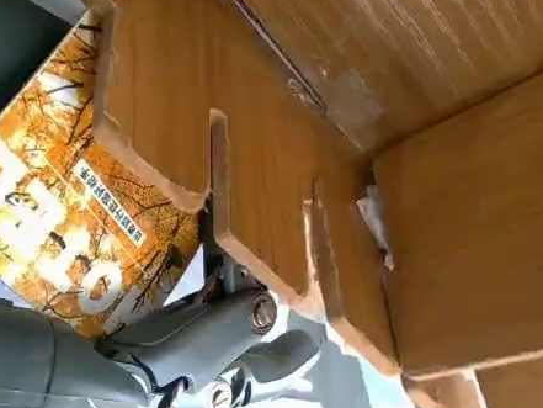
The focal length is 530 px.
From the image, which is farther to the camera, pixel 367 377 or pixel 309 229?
pixel 367 377

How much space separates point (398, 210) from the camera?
0.397ft

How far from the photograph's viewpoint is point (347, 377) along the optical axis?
1.186 metres

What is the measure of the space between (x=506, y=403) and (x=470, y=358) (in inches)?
1.24

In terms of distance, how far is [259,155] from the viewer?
10.3cm

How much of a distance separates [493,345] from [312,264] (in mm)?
35

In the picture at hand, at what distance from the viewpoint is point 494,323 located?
9.9 cm

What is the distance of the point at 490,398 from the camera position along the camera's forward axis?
4.87 inches

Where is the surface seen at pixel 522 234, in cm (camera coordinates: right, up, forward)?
(4.6, -0.6, 10.2)

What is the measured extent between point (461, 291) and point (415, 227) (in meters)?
0.017

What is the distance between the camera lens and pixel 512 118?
111mm

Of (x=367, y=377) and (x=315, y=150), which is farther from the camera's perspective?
(x=367, y=377)

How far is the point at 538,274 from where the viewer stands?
98 millimetres

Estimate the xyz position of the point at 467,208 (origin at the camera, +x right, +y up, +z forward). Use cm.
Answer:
(3.9, -0.1, 11.1)

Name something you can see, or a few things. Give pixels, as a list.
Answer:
- orange autumn-print card (58,216)

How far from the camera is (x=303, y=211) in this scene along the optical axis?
10.7 centimetres
